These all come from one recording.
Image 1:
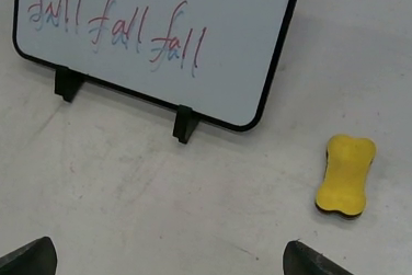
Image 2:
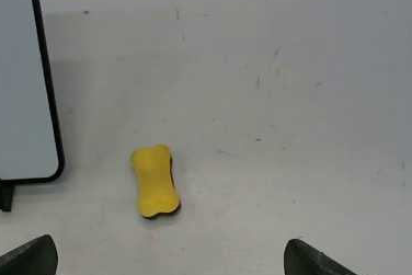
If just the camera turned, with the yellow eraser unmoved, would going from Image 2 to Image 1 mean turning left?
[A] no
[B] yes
B

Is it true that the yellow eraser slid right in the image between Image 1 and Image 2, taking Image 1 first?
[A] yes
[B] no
B

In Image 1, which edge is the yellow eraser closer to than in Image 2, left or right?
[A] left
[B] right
B

